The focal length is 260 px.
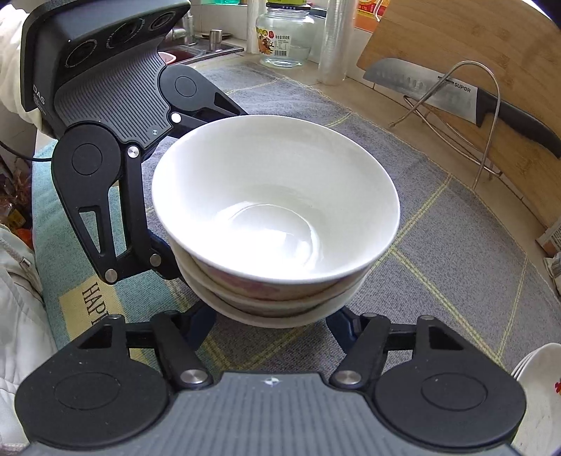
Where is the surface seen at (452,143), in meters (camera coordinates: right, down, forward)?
(0.275, -0.146, 0.305)

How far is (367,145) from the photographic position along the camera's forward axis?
27.7 cm

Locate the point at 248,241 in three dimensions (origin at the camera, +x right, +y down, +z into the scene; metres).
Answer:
(-0.012, 0.001, 0.133)

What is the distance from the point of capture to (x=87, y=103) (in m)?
0.10

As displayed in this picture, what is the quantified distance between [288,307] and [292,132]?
0.310 feet

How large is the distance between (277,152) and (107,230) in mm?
100

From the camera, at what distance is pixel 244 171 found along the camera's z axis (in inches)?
5.40

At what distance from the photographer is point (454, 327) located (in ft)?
0.53

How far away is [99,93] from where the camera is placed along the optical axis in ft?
0.35

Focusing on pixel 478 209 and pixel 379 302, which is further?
pixel 478 209

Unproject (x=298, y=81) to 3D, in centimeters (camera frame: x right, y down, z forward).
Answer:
(4.6, -26.7, 38.1)

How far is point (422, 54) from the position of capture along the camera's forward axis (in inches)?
9.23

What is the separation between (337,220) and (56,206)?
27.4 centimetres

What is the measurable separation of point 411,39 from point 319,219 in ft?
1.06

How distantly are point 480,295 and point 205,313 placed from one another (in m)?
0.23

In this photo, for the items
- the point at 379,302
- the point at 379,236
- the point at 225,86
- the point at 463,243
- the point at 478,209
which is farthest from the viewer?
the point at 225,86

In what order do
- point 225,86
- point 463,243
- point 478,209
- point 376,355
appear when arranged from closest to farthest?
point 376,355 < point 463,243 < point 478,209 < point 225,86

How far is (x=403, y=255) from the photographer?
0.20m

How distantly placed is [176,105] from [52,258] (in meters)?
0.17

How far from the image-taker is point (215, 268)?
0.07m

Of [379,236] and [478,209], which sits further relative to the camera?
[478,209]

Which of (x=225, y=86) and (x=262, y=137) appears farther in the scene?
(x=225, y=86)

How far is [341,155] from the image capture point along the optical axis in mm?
128
